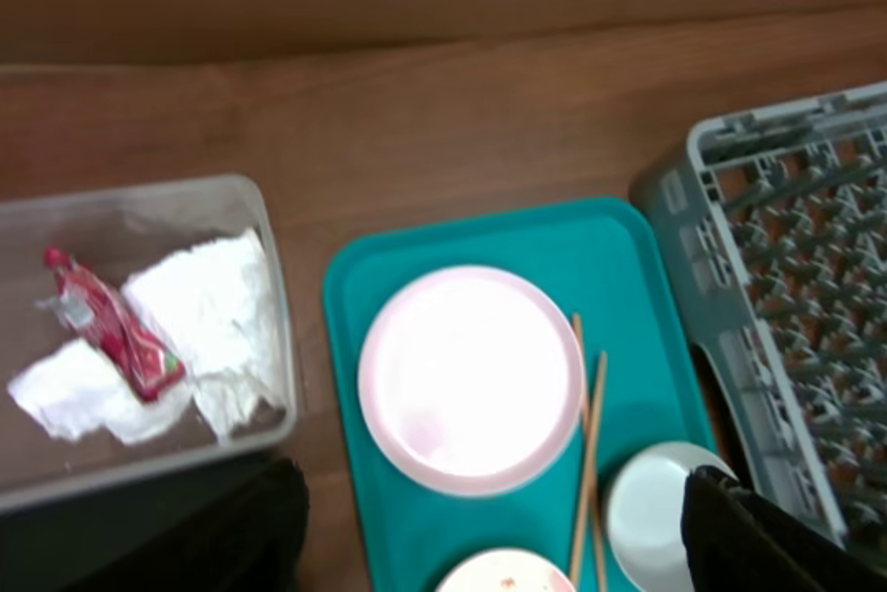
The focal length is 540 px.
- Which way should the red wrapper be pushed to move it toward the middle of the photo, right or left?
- Right.
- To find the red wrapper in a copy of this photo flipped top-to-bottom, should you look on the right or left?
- Left.
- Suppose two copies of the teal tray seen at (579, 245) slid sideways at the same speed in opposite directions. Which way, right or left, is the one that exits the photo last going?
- Left.
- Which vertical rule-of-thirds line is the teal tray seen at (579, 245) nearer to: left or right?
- Right.
